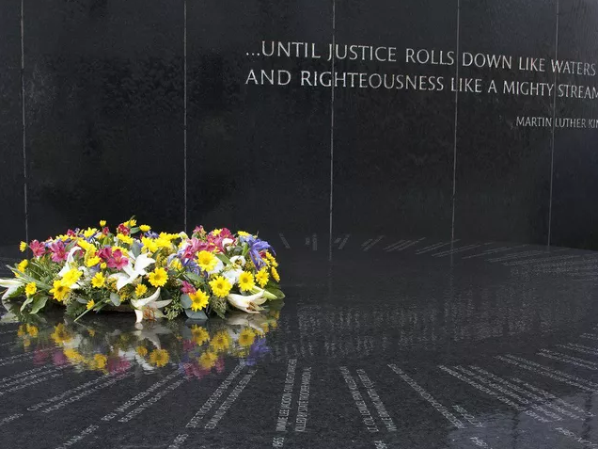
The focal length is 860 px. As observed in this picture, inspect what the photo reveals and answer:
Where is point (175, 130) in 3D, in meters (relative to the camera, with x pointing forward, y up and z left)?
(5.49, 0.60, 0.79)

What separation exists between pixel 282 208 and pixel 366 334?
3716mm

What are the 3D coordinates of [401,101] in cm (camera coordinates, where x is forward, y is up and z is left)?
(605, 86, -71)

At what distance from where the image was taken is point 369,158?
597 centimetres

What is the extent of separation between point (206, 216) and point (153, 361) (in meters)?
3.84

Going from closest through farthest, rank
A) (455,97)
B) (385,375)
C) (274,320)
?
(385,375), (274,320), (455,97)

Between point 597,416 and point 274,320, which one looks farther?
point 274,320

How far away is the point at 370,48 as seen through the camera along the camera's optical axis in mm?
5933

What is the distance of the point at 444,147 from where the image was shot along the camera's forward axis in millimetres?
6223

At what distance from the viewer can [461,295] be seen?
8.46 feet

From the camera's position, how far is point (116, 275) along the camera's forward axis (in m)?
2.15

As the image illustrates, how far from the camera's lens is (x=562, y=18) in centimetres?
679

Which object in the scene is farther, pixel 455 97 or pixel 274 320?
pixel 455 97

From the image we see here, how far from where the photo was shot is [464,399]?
157 cm

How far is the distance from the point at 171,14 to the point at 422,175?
208cm

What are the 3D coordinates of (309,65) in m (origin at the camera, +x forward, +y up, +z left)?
(5.77, 1.06, -0.07)

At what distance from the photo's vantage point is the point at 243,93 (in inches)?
221

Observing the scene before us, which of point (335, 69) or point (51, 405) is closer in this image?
point (51, 405)

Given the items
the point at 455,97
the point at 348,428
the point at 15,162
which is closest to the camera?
the point at 348,428

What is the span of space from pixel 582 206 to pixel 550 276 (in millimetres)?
4350

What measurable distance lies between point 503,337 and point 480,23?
4684mm

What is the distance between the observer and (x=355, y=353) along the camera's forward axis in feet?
6.17

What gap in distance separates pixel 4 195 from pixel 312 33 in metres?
2.25
